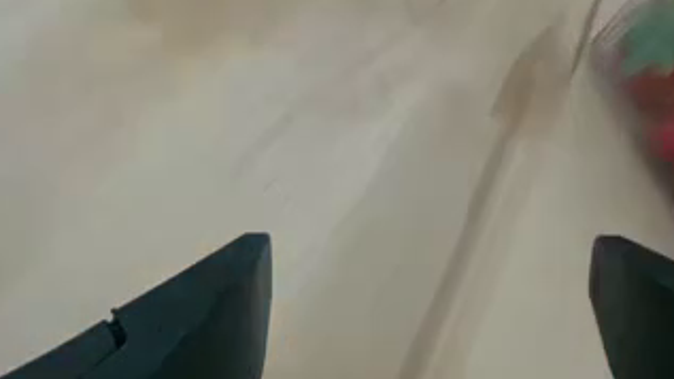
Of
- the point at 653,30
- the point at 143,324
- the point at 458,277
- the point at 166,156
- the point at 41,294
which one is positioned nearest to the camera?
the point at 143,324

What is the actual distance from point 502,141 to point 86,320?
136 millimetres

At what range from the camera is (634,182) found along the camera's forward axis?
24.0 centimetres

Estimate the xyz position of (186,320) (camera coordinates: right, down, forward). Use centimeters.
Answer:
(-1.6, 1.4, 7.7)

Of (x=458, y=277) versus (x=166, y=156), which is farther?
(x=458, y=277)

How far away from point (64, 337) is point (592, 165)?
17.6 cm

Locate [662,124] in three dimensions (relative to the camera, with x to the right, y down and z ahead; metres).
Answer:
(0.119, -0.024, 0.245)

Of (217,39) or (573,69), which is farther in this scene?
(573,69)

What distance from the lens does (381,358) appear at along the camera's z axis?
0.159 metres

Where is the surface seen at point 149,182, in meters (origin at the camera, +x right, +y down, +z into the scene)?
(-0.041, -0.002, 0.153)

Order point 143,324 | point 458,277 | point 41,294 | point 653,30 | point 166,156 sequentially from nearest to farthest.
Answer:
point 143,324, point 41,294, point 166,156, point 458,277, point 653,30

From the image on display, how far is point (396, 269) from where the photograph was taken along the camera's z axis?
174mm

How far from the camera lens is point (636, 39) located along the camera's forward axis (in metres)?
0.251

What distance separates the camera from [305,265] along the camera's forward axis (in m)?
0.161

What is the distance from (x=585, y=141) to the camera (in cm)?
23.8

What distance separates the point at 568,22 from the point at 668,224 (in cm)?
9.0

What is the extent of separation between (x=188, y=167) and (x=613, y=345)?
10.0cm

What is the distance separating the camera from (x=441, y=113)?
0.209 metres

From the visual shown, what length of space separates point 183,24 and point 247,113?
0.097 ft

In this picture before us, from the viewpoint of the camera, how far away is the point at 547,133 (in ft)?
0.755

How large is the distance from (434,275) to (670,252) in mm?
103

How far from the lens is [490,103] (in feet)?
0.730

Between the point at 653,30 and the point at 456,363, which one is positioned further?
the point at 653,30
